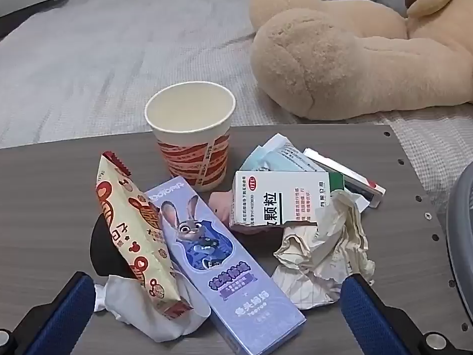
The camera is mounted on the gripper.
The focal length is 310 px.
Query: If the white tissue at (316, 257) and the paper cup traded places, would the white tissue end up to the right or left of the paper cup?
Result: left
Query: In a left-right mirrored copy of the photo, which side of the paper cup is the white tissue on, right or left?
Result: left
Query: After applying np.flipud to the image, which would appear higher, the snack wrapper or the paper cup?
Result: the snack wrapper
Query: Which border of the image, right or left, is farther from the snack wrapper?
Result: right
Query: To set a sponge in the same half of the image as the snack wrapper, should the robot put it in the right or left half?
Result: left
